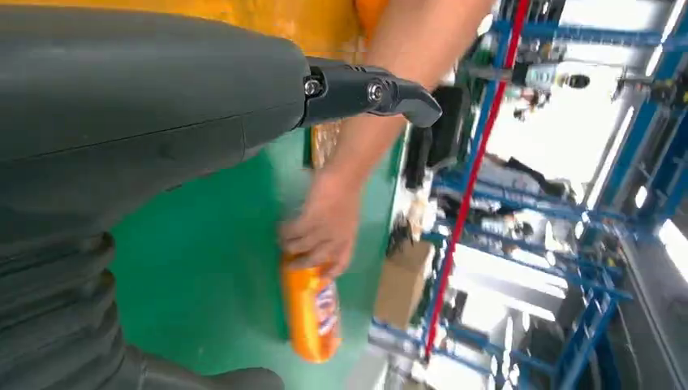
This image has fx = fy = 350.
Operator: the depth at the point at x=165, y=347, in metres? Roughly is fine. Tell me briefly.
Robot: In camera coordinates, the point at x=165, y=347 has a depth of 0.33 metres.
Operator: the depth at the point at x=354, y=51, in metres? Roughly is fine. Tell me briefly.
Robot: In camera coordinates, the point at x=354, y=51 has a depth of 0.51 metres.
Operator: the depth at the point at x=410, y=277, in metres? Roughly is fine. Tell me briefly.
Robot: In camera coordinates, the point at x=410, y=277 has a depth of 1.03 metres.
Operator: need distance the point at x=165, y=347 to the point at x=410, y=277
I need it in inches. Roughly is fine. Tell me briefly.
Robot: The point at x=165, y=347 and the point at x=410, y=277 sit about 31 inches from each other.
